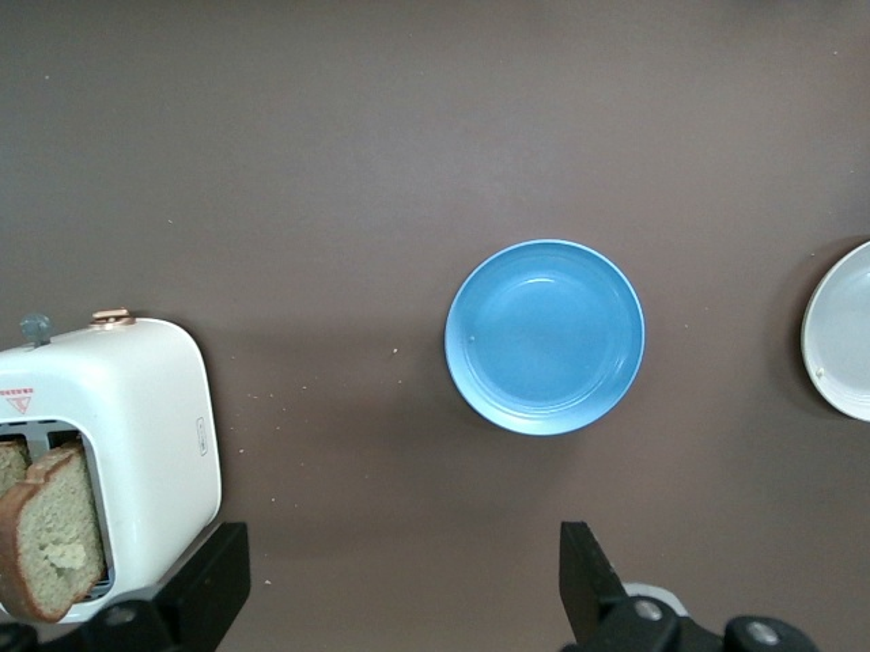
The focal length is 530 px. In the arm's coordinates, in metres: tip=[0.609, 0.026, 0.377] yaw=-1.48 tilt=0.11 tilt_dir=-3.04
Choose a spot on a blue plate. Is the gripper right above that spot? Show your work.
Blue plate: at (547, 337)
Where the gripper would land: (428, 318)
Offset right in the image ~ 0.120 m
Offset up in the image ~ -0.021 m
Image right, in the arm's axes = (cos(yaw), sin(yaw)) = (cos(-1.48), sin(-1.48)) = (0.091, -0.996)
Image up, in the arm's axes = (-sin(yaw), cos(yaw)) = (0.996, 0.091)
Move = offset right * image right + offset up * image up = 0.120 * (0.091, -0.996) + (-0.021) * (0.996, 0.091) = (-0.010, -0.121) m
Goal = tip + move = (0.609, 0.026) + (-0.010, -0.121) = (0.599, -0.095) m
Distance to move = sqrt((-0.010)**2 + (-0.121)**2) = 0.121 m
Lined up (within 0.02 m)? 0.121 >= 0.02, so no
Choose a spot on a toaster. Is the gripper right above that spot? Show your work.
Toaster: at (136, 436)
Where the gripper would land: (428, 318)
Offset right in the image ~ -0.227 m
Offset up in the image ~ -0.063 m
Image right, in the arm's axes = (cos(yaw), sin(yaw)) = (cos(-1.48), sin(-1.48)) = (0.091, -0.996)
Image up, in the arm's axes = (-sin(yaw), cos(yaw)) = (0.996, 0.091)
Move = offset right * image right + offset up * image up = -0.227 * (0.091, -0.996) + (-0.063) * (0.996, 0.091) = (-0.083, 0.220) m
Goal = tip + move = (0.609, 0.026) + (-0.083, 0.220) = (0.526, 0.246) m
Distance to move = sqrt((-0.083)**2 + 0.220**2) = 0.235 m
Lined up (within 0.02 m)? 0.235 >= 0.02, so no
